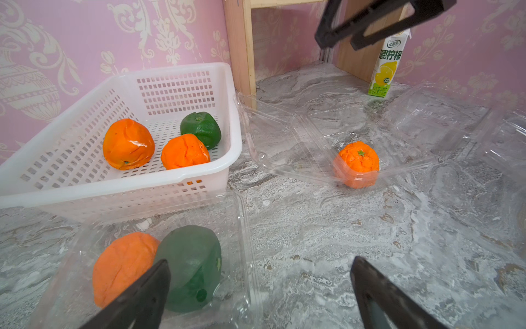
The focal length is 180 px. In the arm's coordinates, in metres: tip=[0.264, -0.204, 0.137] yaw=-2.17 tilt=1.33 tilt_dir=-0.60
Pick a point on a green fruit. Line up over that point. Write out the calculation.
Green fruit: at (190, 264)
Going straight down, the gripper lands at: (265, 324)
Offset right in the picture ~ -0.065 m
Offset up in the picture ~ 0.030 m
Picture right, in the arm's axes = (cos(yaw), sin(yaw)) = (cos(-2.17), sin(-2.17)) = (-0.564, -0.826)
Picture up, in the arm's axes = (-sin(yaw), cos(yaw)) = (0.826, -0.564)
Move = offset right * picture right + offset up * picture up = -0.065 * (-0.564, -0.826) + 0.030 * (0.826, -0.564) = (0.061, 0.037) m
Goal = tip + move = (0.264, -0.204) + (0.061, 0.037) = (0.325, -0.167) m
Length of the move = sqrt(0.061**2 + 0.037**2) = 0.071 m
Lined up before moving (within 0.02 m)? 0.071 >= 0.02, so no
